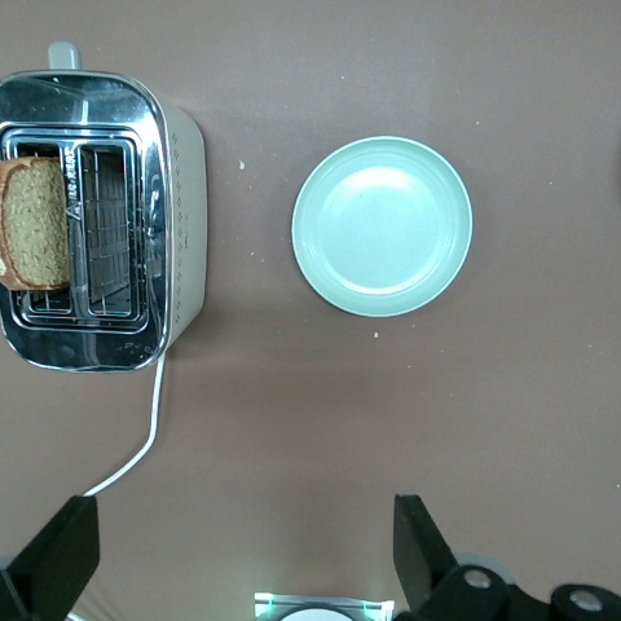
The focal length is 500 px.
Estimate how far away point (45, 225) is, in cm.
40.9
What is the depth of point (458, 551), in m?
0.680
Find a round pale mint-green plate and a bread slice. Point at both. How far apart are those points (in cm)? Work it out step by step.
Round pale mint-green plate: pixel (383, 207), depth: about 56.7 cm
Bread slice: pixel (21, 193), depth: about 37.9 cm
Gap across the image: about 31.6 cm
Depth gap = 56.7 - 37.9 = 18.8 cm
Straight-line distance = sqrt(gap across the image^2 + depth gap^2) = sqrt(31.6^2 + 18.8^2) = 36.8 cm
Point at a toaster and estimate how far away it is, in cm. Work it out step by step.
Position in the image: (127, 149)
Edges: (94, 71), (94, 370)
Size in the image = 370 - 71 = 299 px
Physical size: about 24.3 cm
Depth = focal length * physical size / size in the image = 500 * 24.3 / 299 = 40.6 cm
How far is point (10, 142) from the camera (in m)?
0.395
